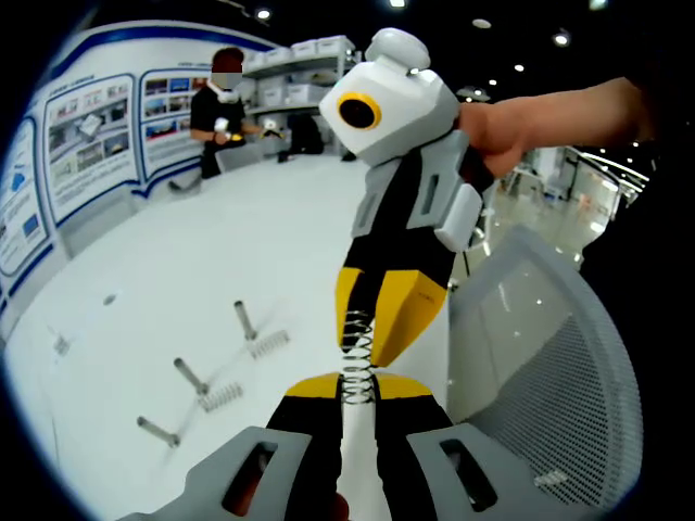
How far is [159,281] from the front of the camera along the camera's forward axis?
0.328 metres

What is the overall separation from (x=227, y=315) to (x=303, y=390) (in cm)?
25.8

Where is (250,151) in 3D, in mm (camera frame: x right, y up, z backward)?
(-700, 793, -1349)

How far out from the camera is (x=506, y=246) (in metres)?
0.264

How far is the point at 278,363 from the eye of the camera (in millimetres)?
234

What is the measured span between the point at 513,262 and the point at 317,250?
336 mm

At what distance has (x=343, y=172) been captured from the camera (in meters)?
1.075

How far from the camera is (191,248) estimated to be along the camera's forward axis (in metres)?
0.432

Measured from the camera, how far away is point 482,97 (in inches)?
133.45

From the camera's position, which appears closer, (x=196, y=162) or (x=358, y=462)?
(x=358, y=462)

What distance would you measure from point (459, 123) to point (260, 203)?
0.660 metres

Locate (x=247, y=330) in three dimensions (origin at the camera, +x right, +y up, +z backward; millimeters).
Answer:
(-125, -78, -249)

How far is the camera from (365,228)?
5.65 inches

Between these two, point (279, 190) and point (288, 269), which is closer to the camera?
point (288, 269)

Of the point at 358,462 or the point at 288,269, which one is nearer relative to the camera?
the point at 358,462

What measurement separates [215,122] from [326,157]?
2.659 ft

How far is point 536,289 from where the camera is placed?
198mm

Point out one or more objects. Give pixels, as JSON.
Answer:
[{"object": "spring", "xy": [356, 353]}]
